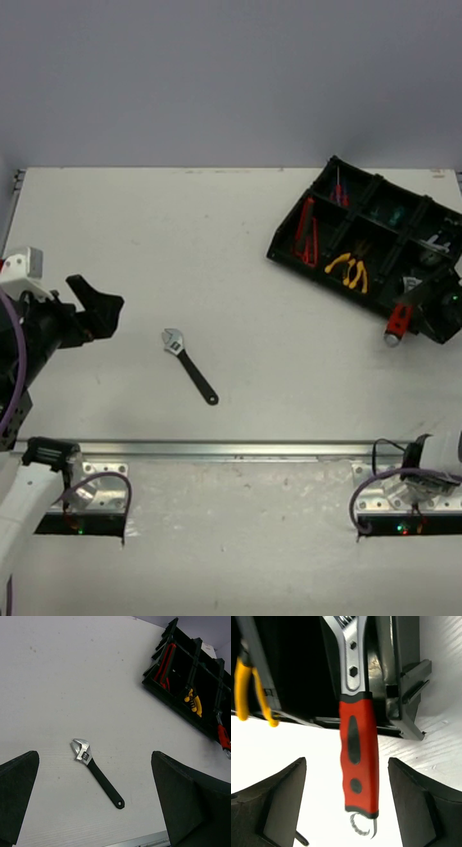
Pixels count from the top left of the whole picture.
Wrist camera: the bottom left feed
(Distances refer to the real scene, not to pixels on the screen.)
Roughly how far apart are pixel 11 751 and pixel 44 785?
0.303 feet

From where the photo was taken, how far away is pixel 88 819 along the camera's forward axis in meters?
0.383

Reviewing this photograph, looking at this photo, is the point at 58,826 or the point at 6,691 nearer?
the point at 58,826

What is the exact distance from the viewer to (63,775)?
15.19 inches

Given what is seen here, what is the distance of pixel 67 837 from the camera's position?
354 millimetres

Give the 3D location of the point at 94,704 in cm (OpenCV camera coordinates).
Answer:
(-5.4, -6.9, 47.7)

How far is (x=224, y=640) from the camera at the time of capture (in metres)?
0.888

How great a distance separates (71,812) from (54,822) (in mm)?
38

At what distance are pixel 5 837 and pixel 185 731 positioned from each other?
595mm

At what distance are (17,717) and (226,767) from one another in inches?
26.16

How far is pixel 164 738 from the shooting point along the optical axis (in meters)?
0.561

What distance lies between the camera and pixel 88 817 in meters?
0.384

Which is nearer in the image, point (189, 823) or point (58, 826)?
point (189, 823)

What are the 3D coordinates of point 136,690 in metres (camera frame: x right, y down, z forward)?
(0.060, -0.122, 0.563)

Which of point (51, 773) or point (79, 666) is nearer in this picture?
point (51, 773)

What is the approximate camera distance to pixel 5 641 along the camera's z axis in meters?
0.411

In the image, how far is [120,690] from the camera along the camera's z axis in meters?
0.534
